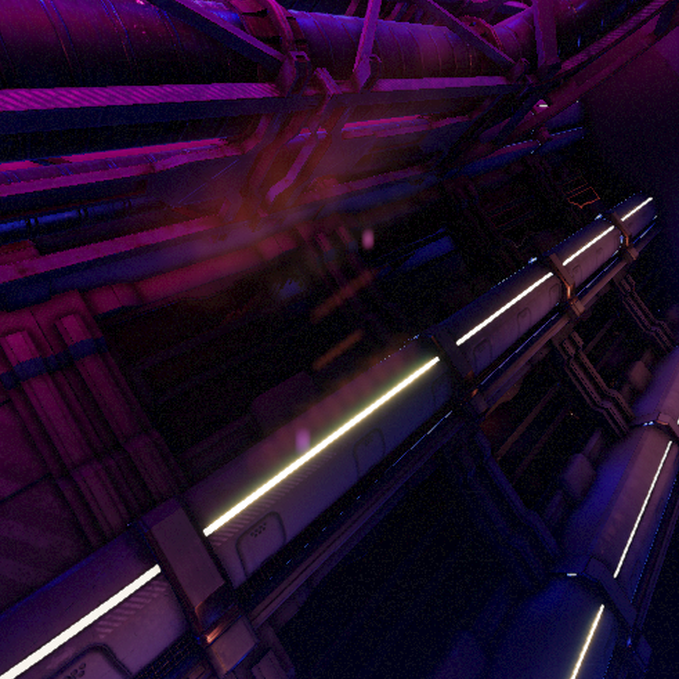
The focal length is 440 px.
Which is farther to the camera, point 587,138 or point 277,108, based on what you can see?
point 587,138

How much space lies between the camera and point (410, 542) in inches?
291

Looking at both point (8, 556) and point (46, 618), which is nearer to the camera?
point (46, 618)

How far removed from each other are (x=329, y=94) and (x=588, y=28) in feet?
25.4

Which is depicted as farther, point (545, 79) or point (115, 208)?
point (545, 79)

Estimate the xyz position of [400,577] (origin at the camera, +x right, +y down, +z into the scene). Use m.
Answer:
(0.95, 3.68, 6.99)

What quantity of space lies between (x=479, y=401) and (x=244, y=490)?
4418mm

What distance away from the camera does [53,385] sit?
5343 millimetres

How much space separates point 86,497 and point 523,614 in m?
6.87

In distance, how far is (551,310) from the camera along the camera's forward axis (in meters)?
10.7

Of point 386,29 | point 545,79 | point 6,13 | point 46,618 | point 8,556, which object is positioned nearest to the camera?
point 6,13

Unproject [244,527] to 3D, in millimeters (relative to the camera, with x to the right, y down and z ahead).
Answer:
(-1053, 2072, 4964)

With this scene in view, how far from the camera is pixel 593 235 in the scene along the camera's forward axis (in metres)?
12.7

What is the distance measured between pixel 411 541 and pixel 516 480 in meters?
2.93

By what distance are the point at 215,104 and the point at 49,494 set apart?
15.1 feet

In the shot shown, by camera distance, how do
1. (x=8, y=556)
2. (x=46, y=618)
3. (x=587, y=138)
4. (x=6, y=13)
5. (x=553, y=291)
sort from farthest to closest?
(x=587, y=138)
(x=553, y=291)
(x=8, y=556)
(x=46, y=618)
(x=6, y=13)

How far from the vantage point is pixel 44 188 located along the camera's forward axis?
12.4ft

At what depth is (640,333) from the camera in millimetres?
14043

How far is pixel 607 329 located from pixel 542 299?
5.12 metres

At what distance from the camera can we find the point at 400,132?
6.93m

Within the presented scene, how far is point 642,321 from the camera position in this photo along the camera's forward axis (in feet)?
45.9

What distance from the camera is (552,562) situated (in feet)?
26.3

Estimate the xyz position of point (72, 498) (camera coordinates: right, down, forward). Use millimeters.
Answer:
(-2954, 1754, 4965)
